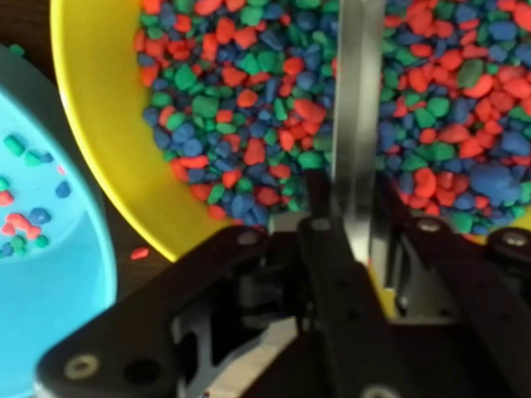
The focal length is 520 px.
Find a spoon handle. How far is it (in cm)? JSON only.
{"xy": [362, 1], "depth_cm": 14.0}
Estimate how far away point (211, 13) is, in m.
0.163
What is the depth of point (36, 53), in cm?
20.8
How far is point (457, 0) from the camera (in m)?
0.158
